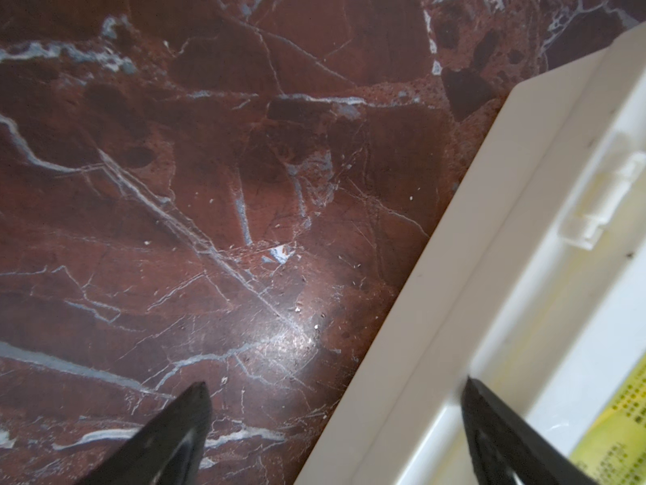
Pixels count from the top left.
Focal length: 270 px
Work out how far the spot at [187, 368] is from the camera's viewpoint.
15.8 centimetres
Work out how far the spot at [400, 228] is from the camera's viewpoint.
15.5 centimetres
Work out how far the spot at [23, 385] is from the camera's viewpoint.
14.8 centimetres
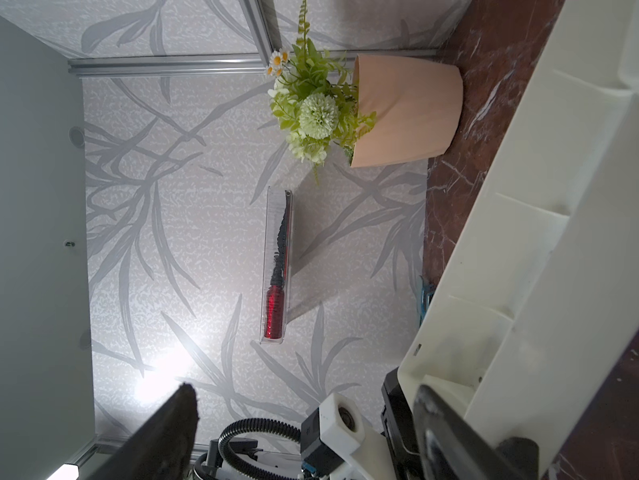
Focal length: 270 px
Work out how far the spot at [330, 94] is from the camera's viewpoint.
48.2 centimetres
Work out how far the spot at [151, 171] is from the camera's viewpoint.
72.8 centimetres
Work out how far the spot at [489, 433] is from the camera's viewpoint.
17.4 centimetres
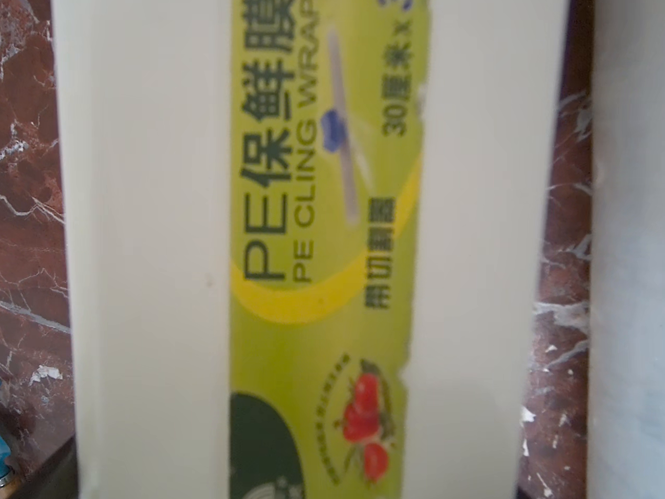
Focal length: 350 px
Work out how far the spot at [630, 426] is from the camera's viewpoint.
20.0 centimetres
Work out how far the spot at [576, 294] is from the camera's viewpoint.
18.5 centimetres
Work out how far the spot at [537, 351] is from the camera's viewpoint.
19.6 centimetres
